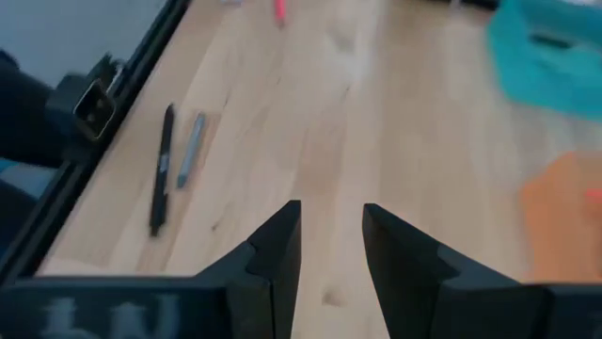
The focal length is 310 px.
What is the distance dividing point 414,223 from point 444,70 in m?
0.26

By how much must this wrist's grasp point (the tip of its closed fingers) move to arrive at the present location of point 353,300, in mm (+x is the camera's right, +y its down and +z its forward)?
(35, 102, 167)

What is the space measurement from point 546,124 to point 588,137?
6.3 cm

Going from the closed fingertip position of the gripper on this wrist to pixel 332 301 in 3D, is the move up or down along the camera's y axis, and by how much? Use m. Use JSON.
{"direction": "down", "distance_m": 0.101}

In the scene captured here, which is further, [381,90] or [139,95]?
[381,90]

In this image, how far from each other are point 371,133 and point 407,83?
11.1 cm

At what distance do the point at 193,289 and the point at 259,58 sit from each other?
1.285ft

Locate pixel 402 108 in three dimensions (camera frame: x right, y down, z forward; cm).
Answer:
(12.9, -7.7, 39.6)

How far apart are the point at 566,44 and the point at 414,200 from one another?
1.548ft

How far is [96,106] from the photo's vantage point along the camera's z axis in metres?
0.28

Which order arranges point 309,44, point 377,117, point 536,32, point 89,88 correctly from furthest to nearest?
point 536,32 → point 309,44 → point 377,117 → point 89,88

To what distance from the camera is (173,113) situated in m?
0.33

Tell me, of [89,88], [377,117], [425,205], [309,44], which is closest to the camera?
[89,88]

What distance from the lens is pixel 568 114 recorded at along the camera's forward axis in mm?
451

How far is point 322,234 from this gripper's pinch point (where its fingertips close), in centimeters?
19.6

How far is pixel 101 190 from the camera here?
0.924ft

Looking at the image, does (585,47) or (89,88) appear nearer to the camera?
(89,88)

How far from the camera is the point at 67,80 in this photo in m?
0.27

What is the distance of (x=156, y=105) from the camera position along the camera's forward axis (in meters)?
0.33

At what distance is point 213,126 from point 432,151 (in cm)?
26.0

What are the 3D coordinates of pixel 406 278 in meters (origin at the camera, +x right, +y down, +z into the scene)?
(0.025, 0.026, 0.072)

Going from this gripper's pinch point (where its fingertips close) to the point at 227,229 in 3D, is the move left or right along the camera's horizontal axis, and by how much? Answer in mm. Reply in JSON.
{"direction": "left", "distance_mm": 81}

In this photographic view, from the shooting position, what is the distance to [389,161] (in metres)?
0.35

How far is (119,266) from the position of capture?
256 millimetres

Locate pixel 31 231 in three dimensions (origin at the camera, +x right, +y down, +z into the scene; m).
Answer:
(-0.227, 0.053, 0.253)

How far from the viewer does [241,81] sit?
0.37m
